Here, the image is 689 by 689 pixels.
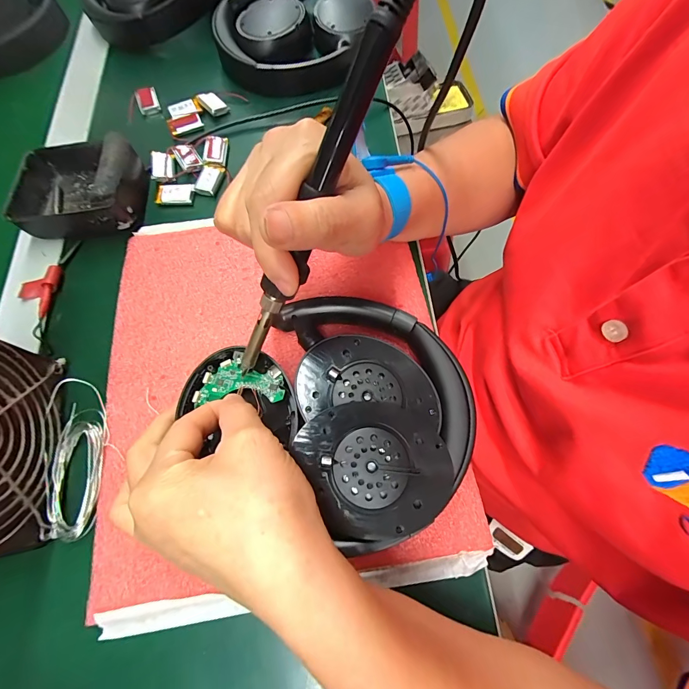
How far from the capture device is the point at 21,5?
1.263 feet

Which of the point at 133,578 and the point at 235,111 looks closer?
the point at 133,578

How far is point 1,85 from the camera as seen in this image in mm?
433

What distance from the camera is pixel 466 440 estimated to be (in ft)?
0.654

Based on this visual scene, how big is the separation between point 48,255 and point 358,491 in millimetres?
318

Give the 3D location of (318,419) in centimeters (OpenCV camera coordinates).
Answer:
(-1.5, 4.3, 19.8)

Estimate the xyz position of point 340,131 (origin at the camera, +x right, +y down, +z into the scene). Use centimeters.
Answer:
(-0.2, -8.8, 14.4)

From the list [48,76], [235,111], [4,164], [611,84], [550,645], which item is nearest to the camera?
[611,84]

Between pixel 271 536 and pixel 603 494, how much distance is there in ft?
0.570

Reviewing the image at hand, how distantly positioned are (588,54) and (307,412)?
0.910 ft

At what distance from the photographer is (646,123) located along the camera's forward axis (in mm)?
174

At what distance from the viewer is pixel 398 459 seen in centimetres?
19.0

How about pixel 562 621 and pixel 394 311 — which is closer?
pixel 394 311

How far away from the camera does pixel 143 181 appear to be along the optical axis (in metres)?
0.320

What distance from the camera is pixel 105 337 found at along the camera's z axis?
0.893 ft

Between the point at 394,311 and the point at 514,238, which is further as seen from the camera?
the point at 514,238

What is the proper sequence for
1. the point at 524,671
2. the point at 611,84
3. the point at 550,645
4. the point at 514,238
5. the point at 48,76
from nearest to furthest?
the point at 524,671 < the point at 611,84 < the point at 514,238 < the point at 48,76 < the point at 550,645

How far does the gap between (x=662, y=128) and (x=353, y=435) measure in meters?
0.215

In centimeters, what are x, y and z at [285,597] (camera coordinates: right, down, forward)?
(-2.2, 9.4, 12.9)

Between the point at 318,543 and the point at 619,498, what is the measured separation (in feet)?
0.508

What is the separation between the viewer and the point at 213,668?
0.192 m

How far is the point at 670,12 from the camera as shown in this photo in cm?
16.4

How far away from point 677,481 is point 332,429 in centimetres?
15.9
